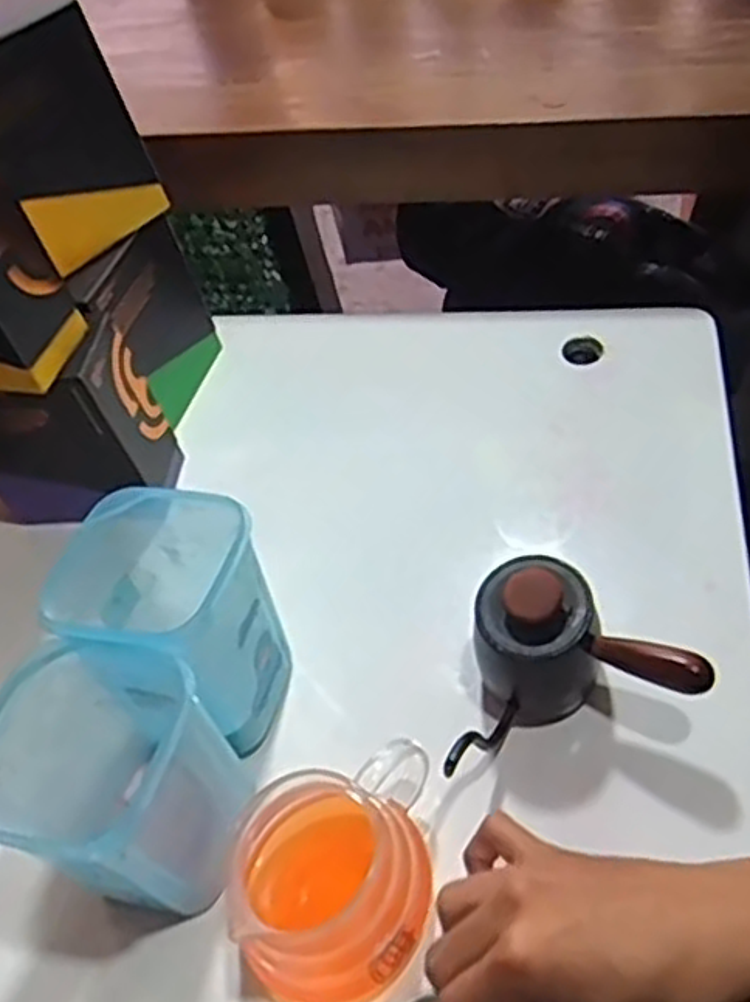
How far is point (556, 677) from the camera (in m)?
0.503
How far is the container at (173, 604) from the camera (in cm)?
54.3
